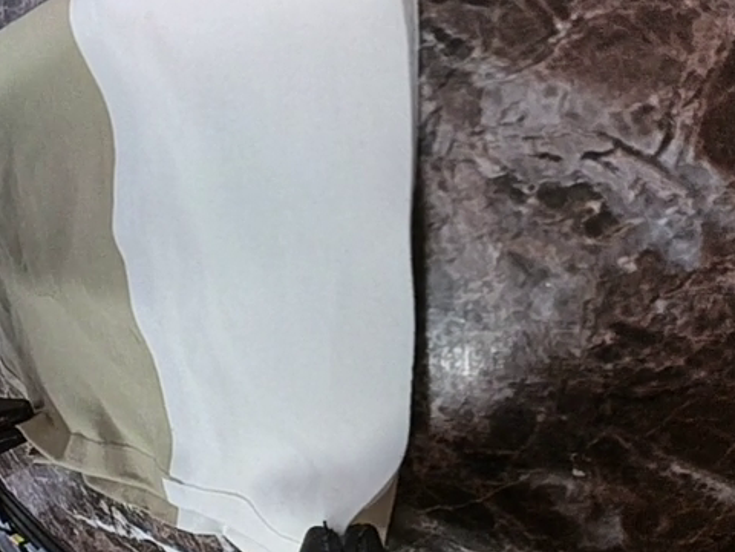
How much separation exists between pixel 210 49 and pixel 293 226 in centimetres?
3.6

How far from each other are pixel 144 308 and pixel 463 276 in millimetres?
84

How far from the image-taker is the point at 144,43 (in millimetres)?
94

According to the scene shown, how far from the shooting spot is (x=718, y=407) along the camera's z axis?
62 millimetres

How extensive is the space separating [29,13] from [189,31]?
83 mm

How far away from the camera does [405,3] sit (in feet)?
0.228

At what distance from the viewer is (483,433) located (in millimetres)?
85

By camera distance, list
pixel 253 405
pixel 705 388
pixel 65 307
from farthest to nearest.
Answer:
pixel 65 307, pixel 253 405, pixel 705 388

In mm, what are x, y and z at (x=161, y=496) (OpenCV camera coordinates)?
(-67, 71, 151)

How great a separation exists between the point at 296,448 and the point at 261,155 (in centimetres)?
6.2

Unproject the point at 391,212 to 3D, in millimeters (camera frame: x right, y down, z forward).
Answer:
(4, -10, 82)

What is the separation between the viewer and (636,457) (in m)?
0.071

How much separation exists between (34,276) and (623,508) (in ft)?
0.611

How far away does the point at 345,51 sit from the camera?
76mm

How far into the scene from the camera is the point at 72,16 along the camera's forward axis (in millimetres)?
105

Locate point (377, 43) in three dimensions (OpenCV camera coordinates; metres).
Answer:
(0.002, -0.035, 0.073)

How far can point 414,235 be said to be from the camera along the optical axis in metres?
0.081

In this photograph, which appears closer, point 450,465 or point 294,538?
point 450,465

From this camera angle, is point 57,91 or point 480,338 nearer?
point 480,338

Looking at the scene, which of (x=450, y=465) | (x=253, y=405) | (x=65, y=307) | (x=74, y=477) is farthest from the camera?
(x=74, y=477)

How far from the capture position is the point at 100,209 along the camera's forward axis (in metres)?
0.122

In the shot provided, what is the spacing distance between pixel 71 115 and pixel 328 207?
83 mm
